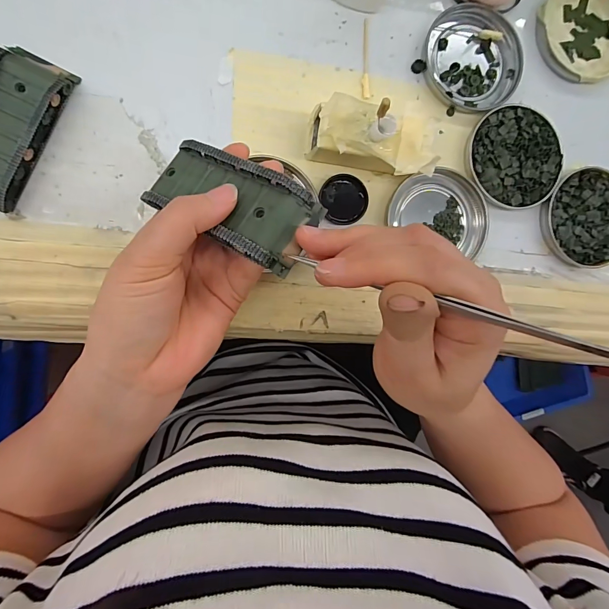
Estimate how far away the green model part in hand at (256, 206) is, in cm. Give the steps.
Endpoints: (162, 173), (299, 249)
Physical size ≈ 8.4 cm
Apparent size = √((299 - 162)² + (249 - 173)²) = 157 px
Focal length ≈ 370 px
Depth = focal length · physical size / apparent size = 370 · 8.4 / 157 = 19.8 cm
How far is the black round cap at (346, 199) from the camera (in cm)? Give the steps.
Endpoints: (343, 173), (343, 226)
Physical size ≈ 3.8 cm
Apparent size = 226 - 173 = 53 px
Depth = focal length · physical size / apparent size = 370 · 3.8 / 53 = 26.5 cm
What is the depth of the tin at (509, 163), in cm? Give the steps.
Endpoints: (514, 104), (514, 209)
Physical size ≈ 8.1 cm
Apparent size = 209 - 104 = 105 px
Depth = focal length · physical size / apparent size = 370 · 8.1 / 105 = 28.5 cm
